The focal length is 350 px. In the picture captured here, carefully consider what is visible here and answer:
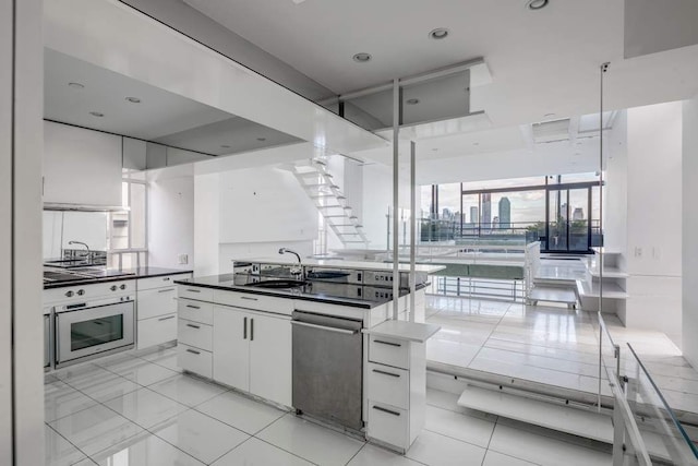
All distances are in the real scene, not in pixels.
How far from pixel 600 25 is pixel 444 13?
2.90 feet

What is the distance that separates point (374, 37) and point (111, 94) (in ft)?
7.78

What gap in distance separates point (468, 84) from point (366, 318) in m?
1.72

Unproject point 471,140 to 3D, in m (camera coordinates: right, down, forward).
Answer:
(1.60, -1.21, 4.53)

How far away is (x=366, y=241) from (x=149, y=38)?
6.61 meters

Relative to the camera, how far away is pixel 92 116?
347cm

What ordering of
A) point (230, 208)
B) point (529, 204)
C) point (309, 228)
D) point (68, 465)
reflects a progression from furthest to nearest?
point (529, 204) > point (309, 228) > point (230, 208) > point (68, 465)

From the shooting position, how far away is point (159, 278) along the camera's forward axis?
4.07 meters

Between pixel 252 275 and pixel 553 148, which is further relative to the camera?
pixel 553 148

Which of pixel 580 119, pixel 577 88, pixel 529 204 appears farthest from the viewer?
pixel 529 204

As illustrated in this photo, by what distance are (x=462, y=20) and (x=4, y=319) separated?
7.04 ft

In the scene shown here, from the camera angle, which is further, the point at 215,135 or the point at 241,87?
the point at 215,135

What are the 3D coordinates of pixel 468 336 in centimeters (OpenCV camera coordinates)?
(134, 116, 388)

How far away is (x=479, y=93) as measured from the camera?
289cm

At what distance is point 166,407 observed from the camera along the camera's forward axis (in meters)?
2.78

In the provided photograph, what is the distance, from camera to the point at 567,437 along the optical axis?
2377mm

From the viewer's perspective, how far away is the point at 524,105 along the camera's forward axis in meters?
3.15

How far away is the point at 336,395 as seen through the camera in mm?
2422

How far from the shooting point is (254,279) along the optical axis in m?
3.55

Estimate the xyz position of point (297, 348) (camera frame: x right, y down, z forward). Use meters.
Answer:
(-0.39, 0.86, 2.59)

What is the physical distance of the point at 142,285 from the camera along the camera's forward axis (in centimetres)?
389

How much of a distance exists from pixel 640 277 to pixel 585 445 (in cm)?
245

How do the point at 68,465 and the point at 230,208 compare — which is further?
the point at 230,208
